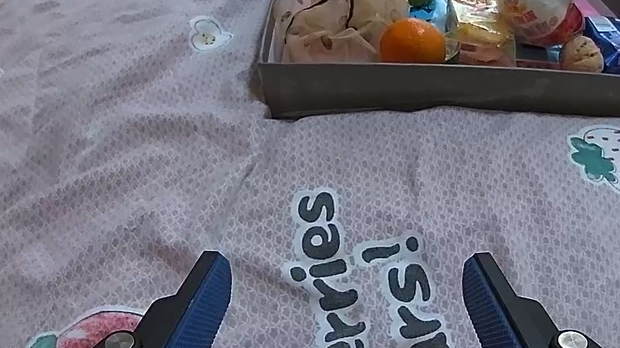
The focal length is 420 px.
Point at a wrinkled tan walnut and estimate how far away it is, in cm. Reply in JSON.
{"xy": [582, 57], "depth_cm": 24.2}
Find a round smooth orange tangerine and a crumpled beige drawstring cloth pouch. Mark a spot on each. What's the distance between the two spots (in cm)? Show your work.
Round smooth orange tangerine: at (413, 41), depth ≈ 22.7 cm
Crumpled beige drawstring cloth pouch: at (331, 10), depth ≈ 24.0 cm
Gap across the image ≈ 5.2 cm
Depth gap = 24.0 - 22.7 = 1.3 cm
Distance = sqrt(gap across the image^2 + depth gap^2) = sqrt(5.2^2 + 1.3^2) = 5.4 cm
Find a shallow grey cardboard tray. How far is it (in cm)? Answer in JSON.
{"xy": [472, 94], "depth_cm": 22.6}
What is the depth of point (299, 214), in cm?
18.1
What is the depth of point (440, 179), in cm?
19.4
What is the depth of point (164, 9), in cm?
30.5
